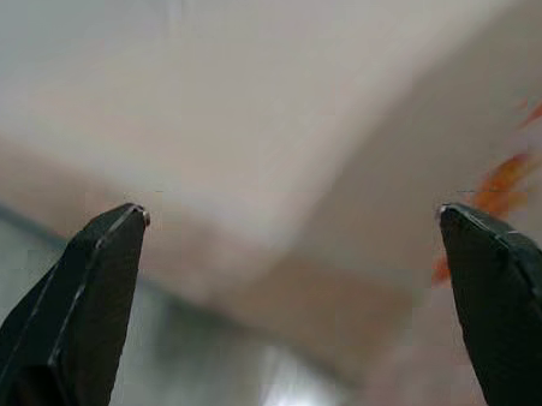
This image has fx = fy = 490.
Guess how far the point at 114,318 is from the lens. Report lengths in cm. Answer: 9.1 centimeters
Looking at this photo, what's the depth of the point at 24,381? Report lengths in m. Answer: 0.066 meters
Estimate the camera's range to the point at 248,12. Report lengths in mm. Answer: 416 millimeters
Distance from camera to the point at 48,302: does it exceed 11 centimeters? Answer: no
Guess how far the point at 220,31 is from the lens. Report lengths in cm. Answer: 40.7 centimeters
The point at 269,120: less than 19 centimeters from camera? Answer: no
